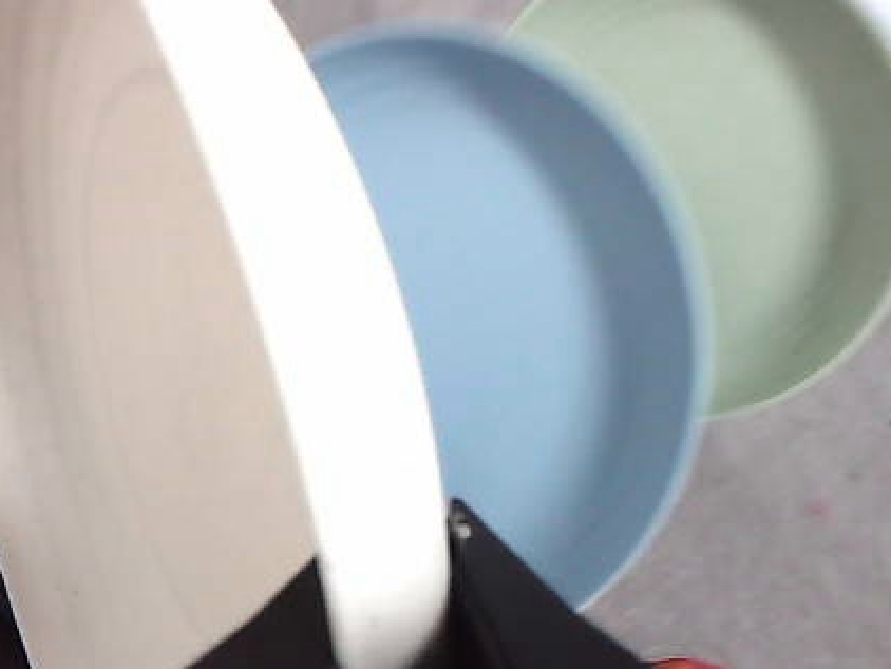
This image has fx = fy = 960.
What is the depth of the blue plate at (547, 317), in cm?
28.1
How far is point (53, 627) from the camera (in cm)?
24.6
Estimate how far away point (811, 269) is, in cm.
38.3
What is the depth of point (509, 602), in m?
0.099
